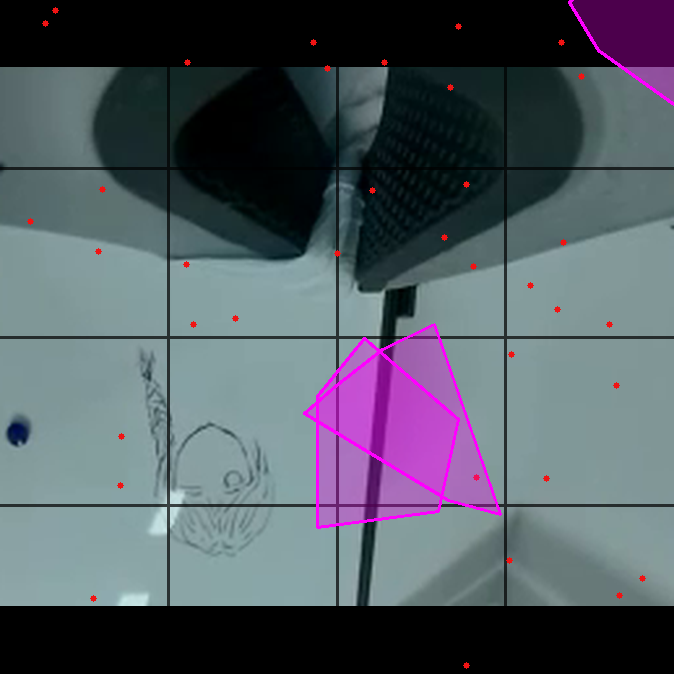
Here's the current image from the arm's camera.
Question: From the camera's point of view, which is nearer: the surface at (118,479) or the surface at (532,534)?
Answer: the surface at (118,479)

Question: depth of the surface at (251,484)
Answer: approx. 48.1 cm

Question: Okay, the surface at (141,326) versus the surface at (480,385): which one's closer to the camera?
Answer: the surface at (141,326)

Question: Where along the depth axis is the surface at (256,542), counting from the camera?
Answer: approx. 47.9 cm

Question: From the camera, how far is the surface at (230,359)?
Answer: approx. 48.3 cm

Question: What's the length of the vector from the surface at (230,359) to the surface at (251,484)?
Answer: approx. 16.2 cm

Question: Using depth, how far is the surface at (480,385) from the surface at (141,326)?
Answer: approx. 74.5 cm

